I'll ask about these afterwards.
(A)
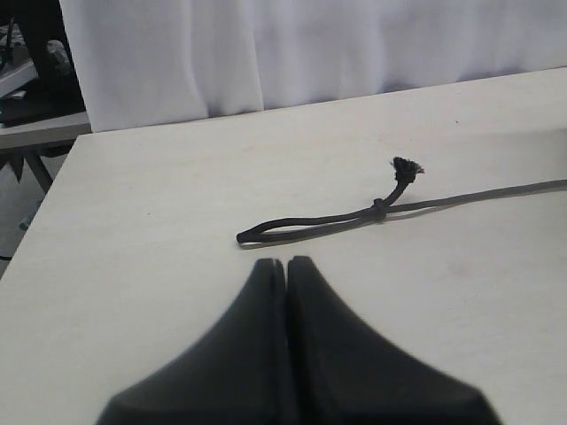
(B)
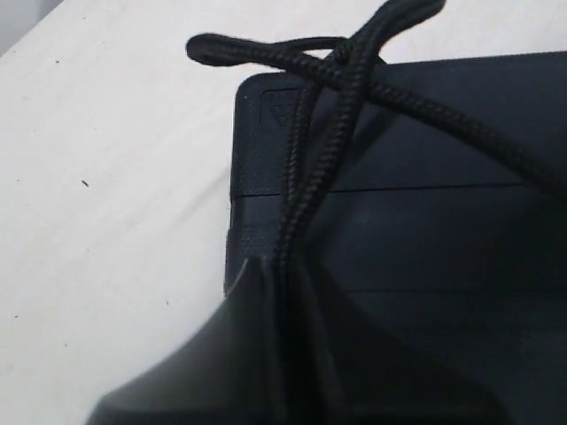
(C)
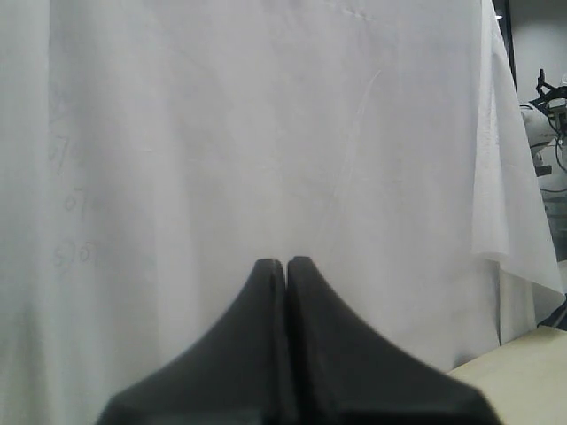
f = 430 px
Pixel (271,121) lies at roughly 78 cm from the camera.
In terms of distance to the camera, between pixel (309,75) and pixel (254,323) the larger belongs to pixel (309,75).
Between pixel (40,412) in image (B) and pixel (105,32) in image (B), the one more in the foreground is pixel (40,412) in image (B).
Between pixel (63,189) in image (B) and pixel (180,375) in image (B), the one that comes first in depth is pixel (180,375) in image (B).
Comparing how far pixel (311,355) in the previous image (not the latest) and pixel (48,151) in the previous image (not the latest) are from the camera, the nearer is pixel (311,355) in the previous image (not the latest).
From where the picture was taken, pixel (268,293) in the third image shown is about 9 cm away.
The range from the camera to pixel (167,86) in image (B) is 28 cm.
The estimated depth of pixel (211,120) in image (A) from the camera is 67 cm.
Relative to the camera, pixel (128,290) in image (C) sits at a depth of 64 cm.
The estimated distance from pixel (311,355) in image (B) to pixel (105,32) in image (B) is 30 cm.
